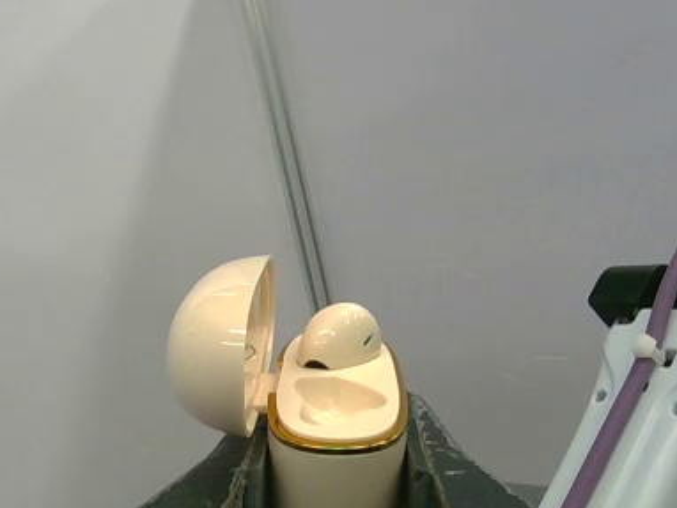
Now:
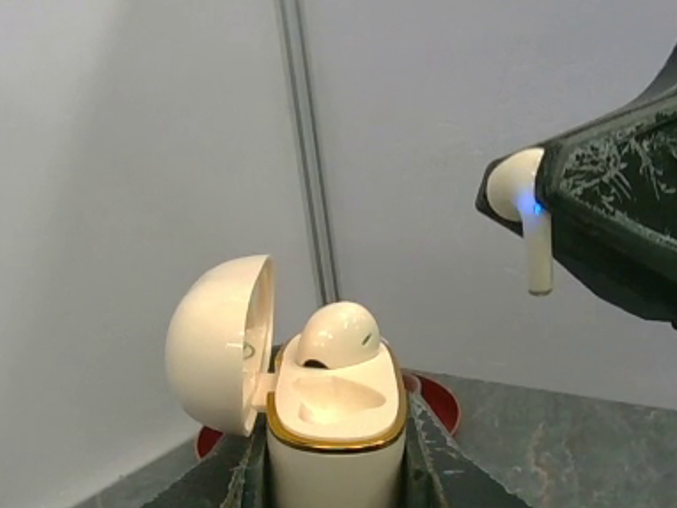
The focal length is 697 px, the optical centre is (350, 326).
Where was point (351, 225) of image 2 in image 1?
hidden
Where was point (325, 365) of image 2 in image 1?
moved
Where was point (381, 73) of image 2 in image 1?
[374, 210]
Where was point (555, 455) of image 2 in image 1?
out of view
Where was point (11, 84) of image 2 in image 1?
[54, 259]
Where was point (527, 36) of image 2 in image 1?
[497, 173]
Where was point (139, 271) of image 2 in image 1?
[170, 408]
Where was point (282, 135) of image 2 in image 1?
[290, 269]
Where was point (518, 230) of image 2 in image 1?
moved
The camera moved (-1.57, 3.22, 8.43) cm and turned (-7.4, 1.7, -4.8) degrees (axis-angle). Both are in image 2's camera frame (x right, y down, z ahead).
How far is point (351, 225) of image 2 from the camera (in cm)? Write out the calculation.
Same point in image 1: hidden, so can't triangulate
Estimated depth ≈ 100.9 cm
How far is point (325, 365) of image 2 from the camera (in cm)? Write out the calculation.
Same point in image 1: it moved, so can't triangulate
Estimated depth ≈ 12.8 cm
